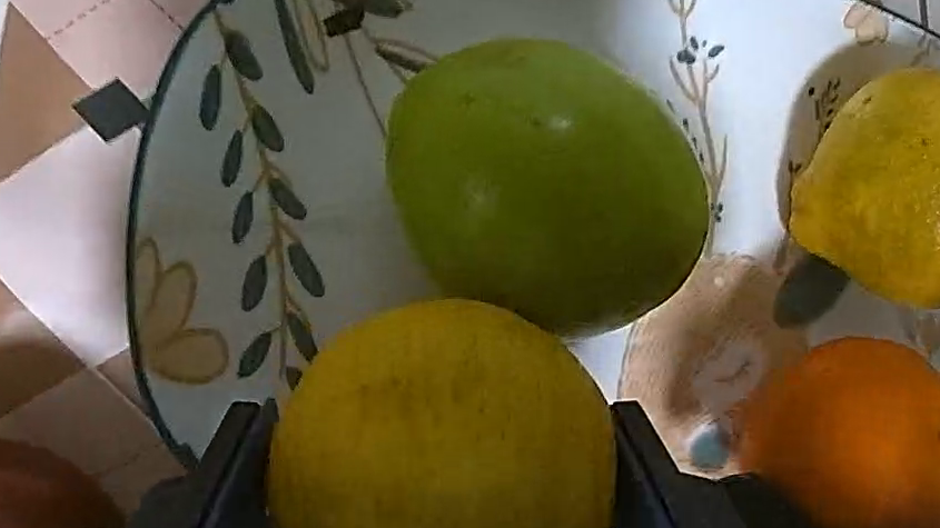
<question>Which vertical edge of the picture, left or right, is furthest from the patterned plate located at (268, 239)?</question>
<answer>Right.</answer>
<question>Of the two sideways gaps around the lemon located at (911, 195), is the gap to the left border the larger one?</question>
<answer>Yes.</answer>
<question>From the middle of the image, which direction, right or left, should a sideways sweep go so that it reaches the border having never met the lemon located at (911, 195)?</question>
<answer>Left.</answer>
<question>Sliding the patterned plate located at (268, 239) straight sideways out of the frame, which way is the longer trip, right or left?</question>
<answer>Right.</answer>
